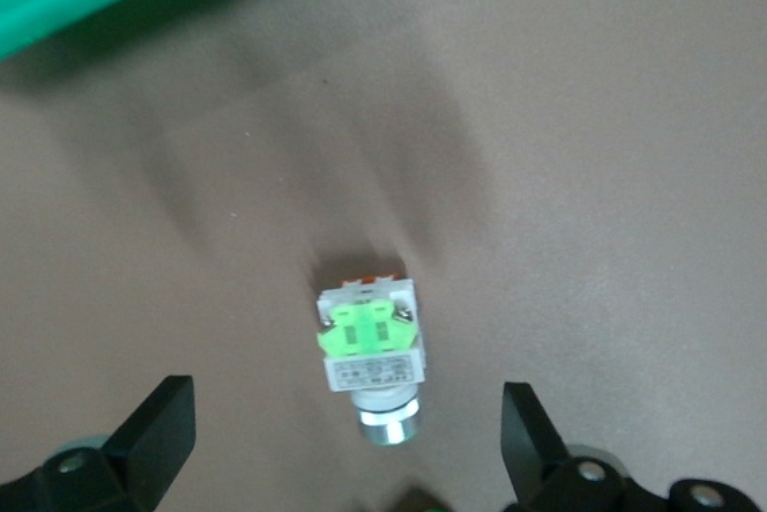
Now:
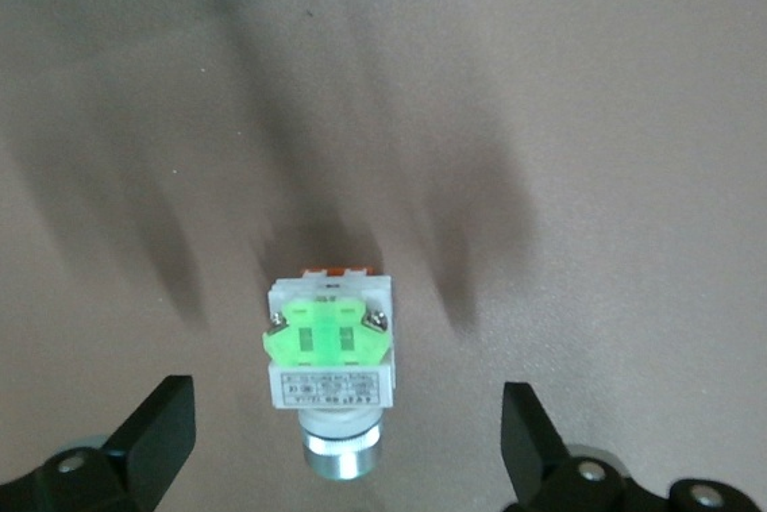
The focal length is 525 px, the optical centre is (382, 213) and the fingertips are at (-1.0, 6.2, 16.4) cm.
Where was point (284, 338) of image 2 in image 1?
[333, 335]
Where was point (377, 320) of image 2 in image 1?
[404, 314]
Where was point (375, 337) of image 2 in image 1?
[404, 328]
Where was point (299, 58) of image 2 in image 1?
[320, 116]
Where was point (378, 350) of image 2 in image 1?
[408, 337]
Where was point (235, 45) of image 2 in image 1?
[270, 112]
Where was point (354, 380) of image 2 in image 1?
[391, 363]
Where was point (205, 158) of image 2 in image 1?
[257, 201]
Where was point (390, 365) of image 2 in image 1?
[419, 348]
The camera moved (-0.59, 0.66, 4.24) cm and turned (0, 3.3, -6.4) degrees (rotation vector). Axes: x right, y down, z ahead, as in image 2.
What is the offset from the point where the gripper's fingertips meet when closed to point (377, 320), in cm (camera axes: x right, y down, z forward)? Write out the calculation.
Match in image 1: (404, 314)
Lens distortion: small
With the camera's turn undone = (404, 314) rotated by (0, -3.3, 6.4) degrees = (362, 314)
Parallax in x = 362 − 377 = -15 px
Pixels from centre = 362 − 382 = -20 px
Depth = (focal length × move right − pixels from centre × move ahead) / parallax = (525 × (-0.59) − (-20) × 4.24) / (-15) = (-309.75 − (-84.8)) / (-15) = -224.95 / (-15) = 15.0 cm
Right of the camera = (x − centre x) × depth / focal length = (377 − 382) × 15.0 / 525 = -0.1 cm
Down from the camera = (y − centre y) × depth / focal length = (320 − 213) × 15.0 / 525 = 3.1 cm
From the fingertips = (right, down, depth) − fingertips = (-0.1, 3.1, 15.0) − (-1.0, 6.2, 16.4) = (0.9, -3.1, -1.4) cm
Would closing now pinch that exact spot? no
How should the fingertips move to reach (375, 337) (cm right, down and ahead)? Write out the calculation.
Match in image 1: (404, 328)
Lens distortion: small
With the camera's turn undone = (404, 328) rotated by (0, -3.3, 6.4) degrees = (361, 328)
Parallax in x = 361 − 375 = -14 px
Pixels from centre = 361 − 382 = -21 px
Depth = (focal length × move right − pixels from centre × move ahead) / parallax = (525 × (-0.59) − (-21) × 4.24) / (-14) = (-309.75 − (-89.04)) / (-14) = -220.71 / (-14) = 15.8 cm
Right of the camera = (x − centre x) × depth / focal length = (375 − 382) × 15.8 / 525 = -0.2 cm
Down from the camera = (y − centre y) × depth / focal length = (337 − 213) × 15.8 / 525 = 3.7 cm
From the fingertips = (right, down, depth) − fingertips = (-0.2, 3.7, 15.8) − (-1.0, 6.2, 16.4) = (0.8, -2.5, -0.6) cm
Would closing now pinch that exact spot? no
